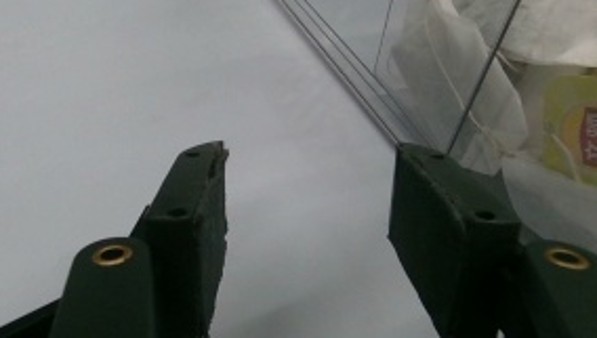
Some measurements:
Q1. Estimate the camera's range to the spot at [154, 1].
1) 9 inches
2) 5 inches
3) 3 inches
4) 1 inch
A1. 1)

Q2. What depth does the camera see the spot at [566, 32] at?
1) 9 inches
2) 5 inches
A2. 2)

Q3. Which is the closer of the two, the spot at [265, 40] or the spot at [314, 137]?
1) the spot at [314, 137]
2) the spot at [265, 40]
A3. 1)

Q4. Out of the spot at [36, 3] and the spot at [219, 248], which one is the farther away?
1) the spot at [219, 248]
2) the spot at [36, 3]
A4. 2)

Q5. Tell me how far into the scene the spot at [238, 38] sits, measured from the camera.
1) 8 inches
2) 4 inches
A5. 1)

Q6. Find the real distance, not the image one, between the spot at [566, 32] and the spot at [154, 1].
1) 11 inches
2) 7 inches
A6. 2)

